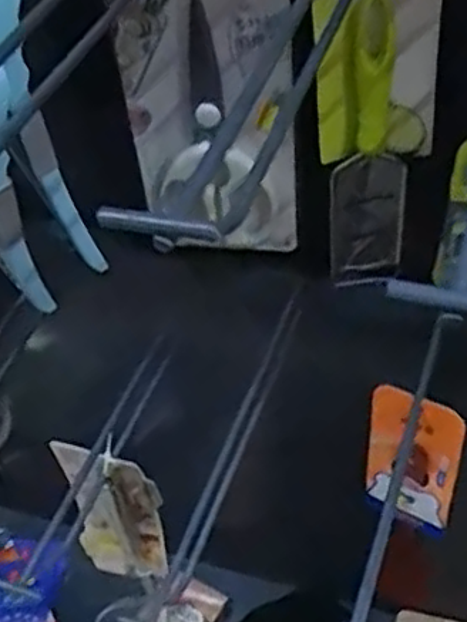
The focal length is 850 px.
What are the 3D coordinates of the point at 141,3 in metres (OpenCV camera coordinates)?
(-0.057, -0.193, 0.544)

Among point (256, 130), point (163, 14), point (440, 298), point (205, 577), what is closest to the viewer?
point (440, 298)

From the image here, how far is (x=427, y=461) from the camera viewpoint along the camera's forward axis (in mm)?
697

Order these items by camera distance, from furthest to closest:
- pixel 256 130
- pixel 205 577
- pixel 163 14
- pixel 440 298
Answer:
pixel 205 577 > pixel 256 130 > pixel 163 14 > pixel 440 298

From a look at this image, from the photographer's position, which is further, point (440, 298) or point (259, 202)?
point (259, 202)

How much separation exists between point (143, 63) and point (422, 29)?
0.607 feet

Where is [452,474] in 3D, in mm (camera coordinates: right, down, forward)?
(183, 137, 704)

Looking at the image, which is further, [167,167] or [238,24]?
[167,167]

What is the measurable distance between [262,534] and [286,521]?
0.153 ft

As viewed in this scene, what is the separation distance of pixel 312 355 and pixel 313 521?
1.053ft

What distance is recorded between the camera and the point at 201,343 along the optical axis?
3.324 feet

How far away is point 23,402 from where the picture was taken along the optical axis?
130.6 cm

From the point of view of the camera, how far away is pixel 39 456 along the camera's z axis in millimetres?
1379

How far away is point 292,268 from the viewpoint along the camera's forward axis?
0.768 m

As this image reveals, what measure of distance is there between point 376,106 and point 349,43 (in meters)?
0.047

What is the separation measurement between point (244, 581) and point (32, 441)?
404mm

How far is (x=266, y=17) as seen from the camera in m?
0.552

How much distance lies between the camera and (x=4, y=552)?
1320 millimetres

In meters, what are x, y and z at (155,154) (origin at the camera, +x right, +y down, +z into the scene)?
(-0.057, -0.115, 0.632)

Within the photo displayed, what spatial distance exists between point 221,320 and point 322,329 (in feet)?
1.065

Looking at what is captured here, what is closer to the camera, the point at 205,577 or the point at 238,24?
the point at 238,24

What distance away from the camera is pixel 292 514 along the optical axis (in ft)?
4.706

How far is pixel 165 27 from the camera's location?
22.00 inches
